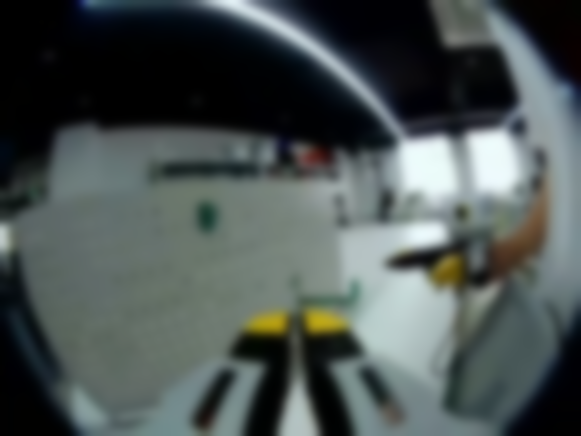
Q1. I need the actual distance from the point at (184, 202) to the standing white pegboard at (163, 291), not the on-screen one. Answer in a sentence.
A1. A straight line from the point at (184, 202) to the standing white pegboard at (163, 291) would be 13 centimeters long.

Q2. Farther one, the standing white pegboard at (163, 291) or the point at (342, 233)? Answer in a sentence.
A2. Between the standing white pegboard at (163, 291) and the point at (342, 233), the greater distance from the camera belongs to the point at (342, 233).

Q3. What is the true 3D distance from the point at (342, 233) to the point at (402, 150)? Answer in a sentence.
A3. The segment joining the point at (342, 233) and the point at (402, 150) has a length of 450 centimeters.

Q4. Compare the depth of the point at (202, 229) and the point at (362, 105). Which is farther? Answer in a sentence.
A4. Seen from the camera, of the point at (202, 229) and the point at (362, 105) the further one is the point at (362, 105).

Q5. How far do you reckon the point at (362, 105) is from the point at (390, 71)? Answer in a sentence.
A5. The point at (390, 71) lies at a distance from the point at (362, 105) of about 108 centimeters.

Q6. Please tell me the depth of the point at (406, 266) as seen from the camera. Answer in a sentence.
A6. As far as I can tell, the point at (406, 266) is 24 centimeters from the camera.

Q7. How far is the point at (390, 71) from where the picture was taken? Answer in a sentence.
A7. The distance from the camera to the point at (390, 71) is 204 centimeters.

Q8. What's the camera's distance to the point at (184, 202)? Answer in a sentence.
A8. The distance from the camera to the point at (184, 202) is 24 centimeters.

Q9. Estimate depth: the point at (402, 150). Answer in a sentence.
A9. Along the camera's viewing axis, the point at (402, 150) is 463 centimeters out.

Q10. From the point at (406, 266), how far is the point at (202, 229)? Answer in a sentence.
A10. The actual distance between the point at (406, 266) and the point at (202, 229) is close to 30 centimeters.

